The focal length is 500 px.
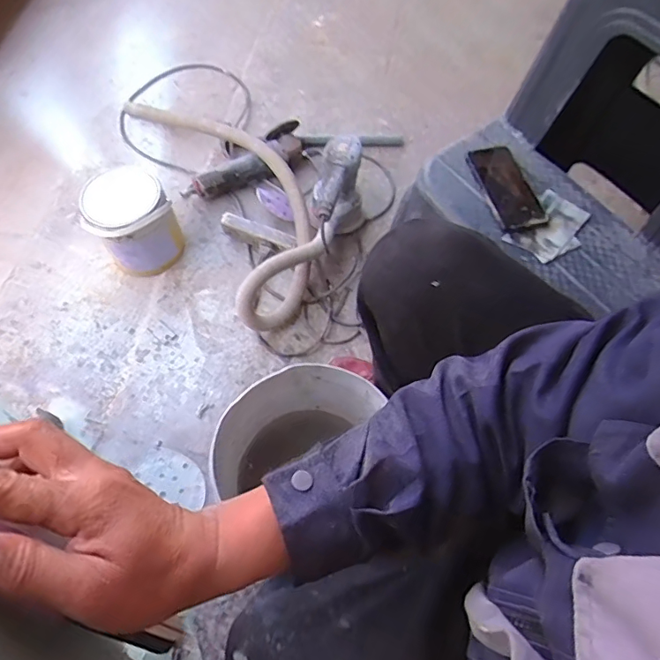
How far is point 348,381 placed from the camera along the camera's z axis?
724 mm

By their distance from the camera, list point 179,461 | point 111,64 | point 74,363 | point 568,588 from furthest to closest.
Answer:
point 111,64, point 74,363, point 179,461, point 568,588

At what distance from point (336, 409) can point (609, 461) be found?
571mm

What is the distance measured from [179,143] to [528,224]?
926mm

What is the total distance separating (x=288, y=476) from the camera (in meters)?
0.331

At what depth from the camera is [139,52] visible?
1.476m

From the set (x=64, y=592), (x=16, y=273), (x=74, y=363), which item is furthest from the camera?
(x=16, y=273)

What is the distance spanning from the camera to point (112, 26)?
1526mm

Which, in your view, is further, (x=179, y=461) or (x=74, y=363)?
(x=74, y=363)

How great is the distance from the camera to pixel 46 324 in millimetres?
1023

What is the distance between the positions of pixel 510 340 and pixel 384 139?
1008 mm

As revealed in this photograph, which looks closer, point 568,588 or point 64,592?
point 568,588

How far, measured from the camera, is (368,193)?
1.177 meters

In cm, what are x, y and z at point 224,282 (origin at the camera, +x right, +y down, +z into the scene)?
(-22.7, -10.1, 107.1)

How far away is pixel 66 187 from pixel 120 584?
1163mm

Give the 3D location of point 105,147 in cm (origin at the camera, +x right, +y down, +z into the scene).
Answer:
(-56.9, -46.2, 126.2)

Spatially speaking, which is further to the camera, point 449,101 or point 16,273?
point 449,101

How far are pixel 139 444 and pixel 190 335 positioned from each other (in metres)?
0.230

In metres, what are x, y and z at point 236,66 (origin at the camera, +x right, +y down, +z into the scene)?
(-0.266, -0.753, 1.425)

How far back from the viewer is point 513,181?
0.755 m

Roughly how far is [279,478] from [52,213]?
1.095 meters

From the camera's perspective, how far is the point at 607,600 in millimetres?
197

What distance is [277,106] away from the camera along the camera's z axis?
4.357 feet
